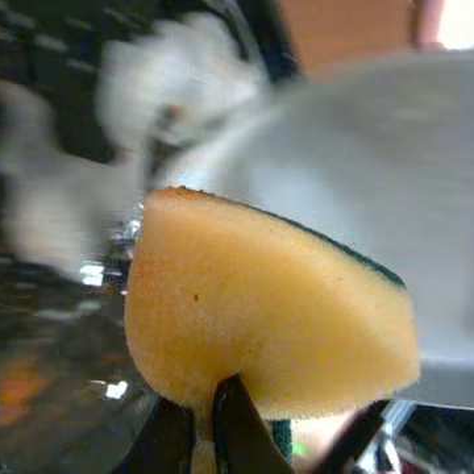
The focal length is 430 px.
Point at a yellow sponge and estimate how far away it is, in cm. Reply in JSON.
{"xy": [266, 316], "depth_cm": 7.6}
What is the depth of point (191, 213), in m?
0.07
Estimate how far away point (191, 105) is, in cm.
23.7
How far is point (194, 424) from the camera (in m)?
0.07
